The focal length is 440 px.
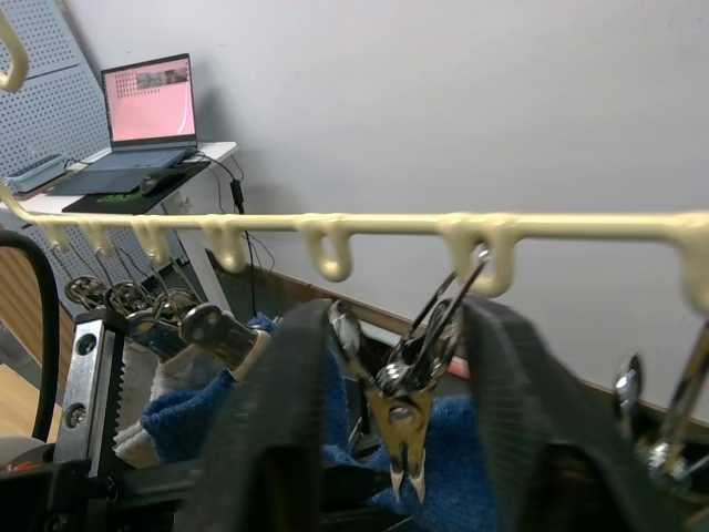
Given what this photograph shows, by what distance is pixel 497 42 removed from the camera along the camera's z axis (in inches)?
28.28

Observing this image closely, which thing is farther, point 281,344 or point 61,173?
point 61,173

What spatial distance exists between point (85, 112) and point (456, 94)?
1.227 metres

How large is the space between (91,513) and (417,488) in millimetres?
80

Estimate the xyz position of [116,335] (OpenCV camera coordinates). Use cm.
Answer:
(-7.6, 2.3, 13.7)

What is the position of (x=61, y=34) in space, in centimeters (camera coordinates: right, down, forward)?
(-90.8, -70.4, 131.9)

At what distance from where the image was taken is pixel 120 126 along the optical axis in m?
1.220

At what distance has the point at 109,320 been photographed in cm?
13.6

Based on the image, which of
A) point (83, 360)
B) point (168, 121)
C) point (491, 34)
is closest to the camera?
point (83, 360)

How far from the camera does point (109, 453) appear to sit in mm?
117

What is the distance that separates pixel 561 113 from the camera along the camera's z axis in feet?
2.367

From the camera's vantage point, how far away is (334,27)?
0.863 meters

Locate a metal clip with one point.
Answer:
(403,382)

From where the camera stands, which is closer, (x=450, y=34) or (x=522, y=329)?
(x=522, y=329)

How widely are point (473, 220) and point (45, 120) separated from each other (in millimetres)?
1622

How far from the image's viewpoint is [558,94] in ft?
2.326

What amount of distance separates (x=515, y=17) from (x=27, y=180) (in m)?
1.242

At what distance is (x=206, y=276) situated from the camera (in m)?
1.149
